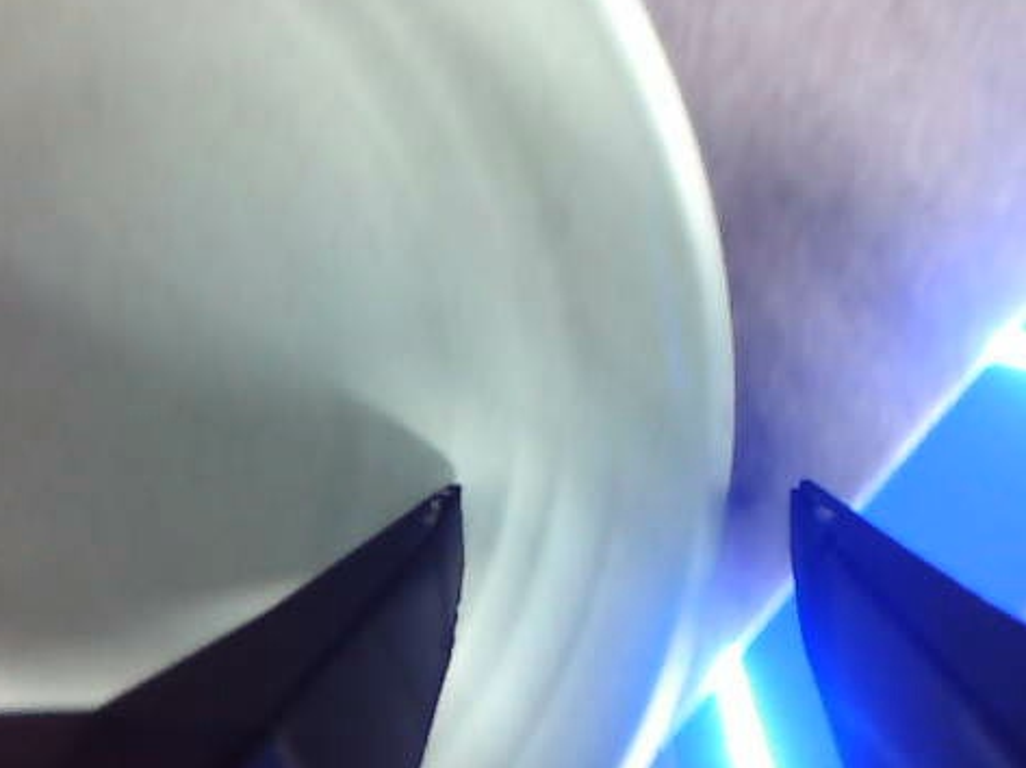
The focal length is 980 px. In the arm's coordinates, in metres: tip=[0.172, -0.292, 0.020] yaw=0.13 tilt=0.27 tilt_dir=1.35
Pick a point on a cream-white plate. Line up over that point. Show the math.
Cream-white plate: at (319, 222)
Where the gripper would land: (636, 557)
Gap right in the image ~ -0.038 m
Gap up in the image ~ 0.042 m
Image right, in the arm's axes = (cos(yaw), sin(yaw)) = (cos(0.13), sin(0.13)) = (0.992, 0.130)
Image up, in the arm's axes = (-sin(yaw), cos(yaw)) = (-0.130, 0.992)
Move = gap right * image right + gap up * image up = -0.038 * (0.992, 0.130) + 0.042 * (-0.130, 0.992) = (-0.043, 0.037) m
New position = tip + move = (0.172, -0.292) + (-0.043, 0.037) = (0.129, -0.255) m
Length of the move = sqrt((-0.043)**2 + 0.037**2) = 0.057 m
Lined up before moving (within 0.02 m)? 0.057 >= 0.02, so no
